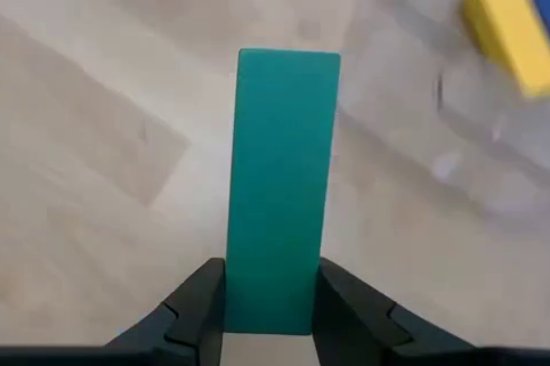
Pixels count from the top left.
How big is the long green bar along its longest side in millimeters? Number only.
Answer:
72
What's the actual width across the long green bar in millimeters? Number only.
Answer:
24
